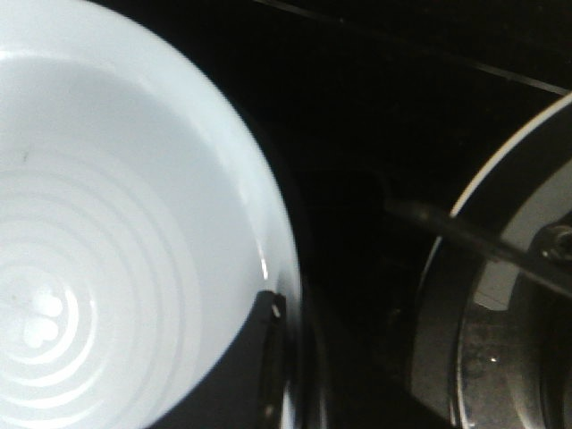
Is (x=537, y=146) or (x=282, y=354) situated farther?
(x=537, y=146)

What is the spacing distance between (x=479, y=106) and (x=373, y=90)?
31mm

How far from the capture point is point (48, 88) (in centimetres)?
14.0

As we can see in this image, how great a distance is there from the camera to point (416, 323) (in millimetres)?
119

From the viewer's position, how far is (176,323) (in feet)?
0.446

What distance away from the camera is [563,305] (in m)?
0.111

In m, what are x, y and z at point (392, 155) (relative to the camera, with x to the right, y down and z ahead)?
(0.033, -0.015, 0.132)

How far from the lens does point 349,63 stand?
5.27 inches

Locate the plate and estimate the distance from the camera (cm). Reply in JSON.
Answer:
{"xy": [117, 224], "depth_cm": 14.1}

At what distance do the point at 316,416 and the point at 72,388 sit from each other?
4.25 inches

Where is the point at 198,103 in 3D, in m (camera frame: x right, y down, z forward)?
(-0.024, -0.029, 0.125)

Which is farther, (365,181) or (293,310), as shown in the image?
(365,181)

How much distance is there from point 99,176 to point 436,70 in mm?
109

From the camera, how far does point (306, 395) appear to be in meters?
0.091

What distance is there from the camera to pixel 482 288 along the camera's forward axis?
11.9 cm

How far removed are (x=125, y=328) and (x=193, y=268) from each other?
0.030 meters

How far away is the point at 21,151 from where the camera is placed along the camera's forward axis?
5.64 inches
